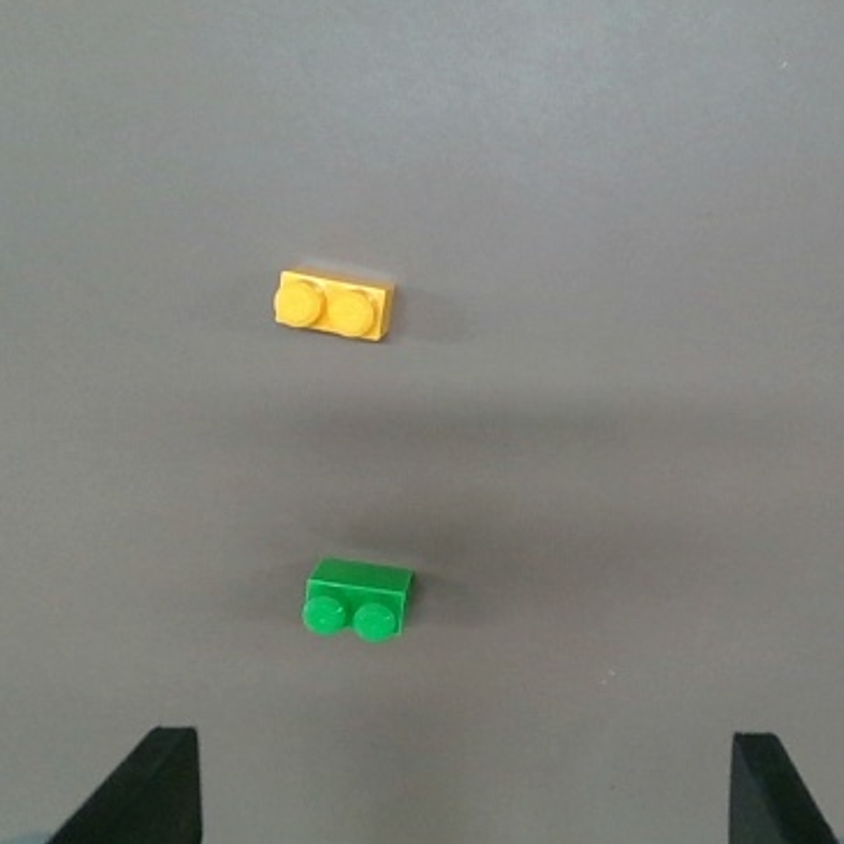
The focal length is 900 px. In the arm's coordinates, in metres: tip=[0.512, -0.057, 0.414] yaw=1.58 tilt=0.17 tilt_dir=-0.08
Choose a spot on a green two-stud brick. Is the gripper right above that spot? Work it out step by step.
Green two-stud brick: at (362, 597)
Where the gripper would land: (518, 339)
Offset right in the picture: about -0.102 m
Offset up in the picture: about -0.156 m
Picture right, in the arm's axes = (cos(yaw), sin(yaw)) = (cos(1.58), sin(1.58)) = (-0.009, 1.000)
Picture up, in the arm's axes = (-sin(yaw), cos(yaw)) = (-1.000, -0.009)
Move = offset right * picture right + offset up * picture up = -0.102 * (-0.009, 1.000) + (-0.156) * (-1.000, -0.009) = (0.157, -0.101) m
Goal = tip + move = (0.512, -0.057) + (0.157, -0.101) = (0.669, -0.158) m
Distance to move = sqrt(0.157^2 + (-0.101)^2) = 0.187 m
Lined up (within 0.02 m)? 0.187 >= 0.02, so no
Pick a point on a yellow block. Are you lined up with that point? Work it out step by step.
Yellow block: at (321, 302)
Where the gripper would land: (518, 339)
Offset right in the picture: about -0.115 m
Offset up in the picture: about 0.032 m
Picture right, in the arm's axes = (cos(yaw), sin(yaw)) = (cos(1.58), sin(1.58)) = (-0.009, 1.000)
Picture up, in the arm's axes = (-sin(yaw), cos(yaw)) = (-1.000, -0.009)
Move = offset right * picture right + offset up * picture up = -0.115 * (-0.009, 1.000) + 0.032 * (-1.000, -0.009) = (-0.031, -0.115) m
Goal = tip + move = (0.512, -0.057) + (-0.031, -0.115) = (0.481, -0.172) m
Distance to move = sqrt((-0.031)^2 + (-0.115)^2) = 0.119 m
Lined up (within 0.02 m)? 0.119 >= 0.02, so no
